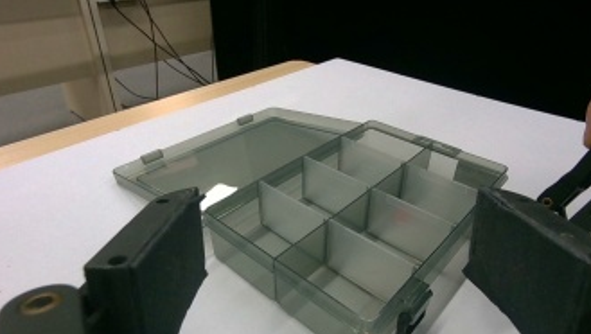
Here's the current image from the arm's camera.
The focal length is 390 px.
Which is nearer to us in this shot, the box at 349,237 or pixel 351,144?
box at 349,237
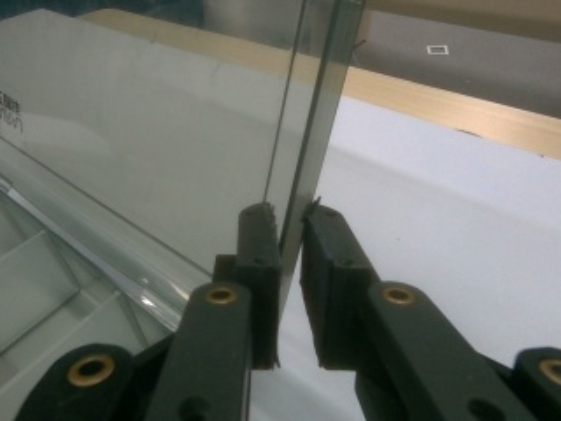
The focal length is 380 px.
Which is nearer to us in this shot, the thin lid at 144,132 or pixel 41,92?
thin lid at 144,132
